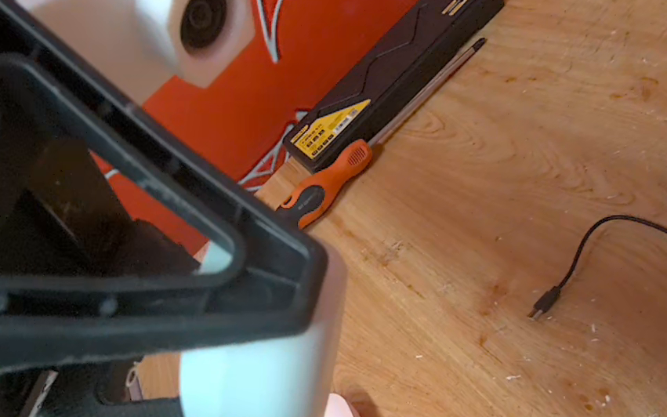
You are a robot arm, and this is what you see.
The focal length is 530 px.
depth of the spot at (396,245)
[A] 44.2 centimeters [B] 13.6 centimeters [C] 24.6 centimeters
A
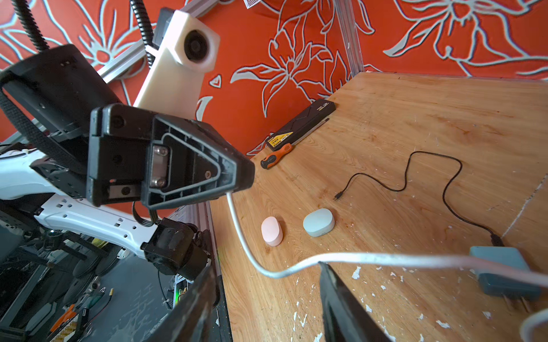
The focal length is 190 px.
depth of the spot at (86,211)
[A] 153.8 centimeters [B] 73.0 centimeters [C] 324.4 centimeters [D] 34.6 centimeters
D
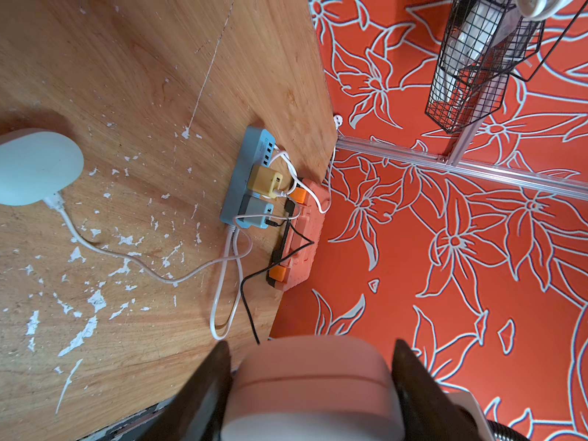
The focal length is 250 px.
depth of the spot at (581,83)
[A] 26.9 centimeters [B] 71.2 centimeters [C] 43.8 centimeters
C
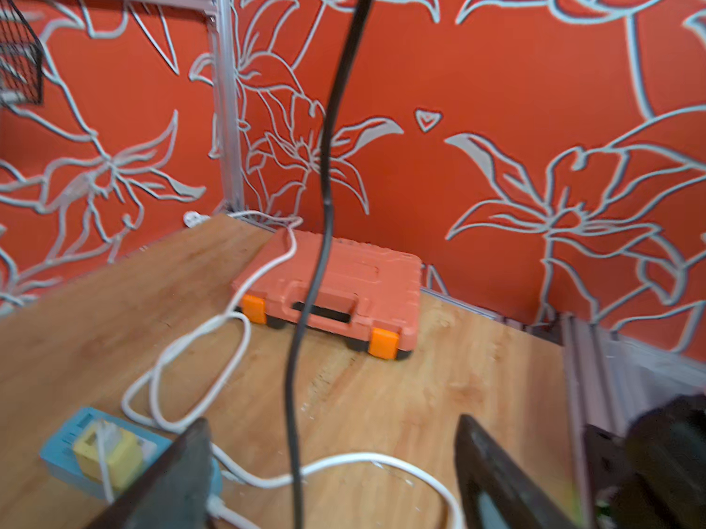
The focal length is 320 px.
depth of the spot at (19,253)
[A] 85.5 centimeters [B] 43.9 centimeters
B
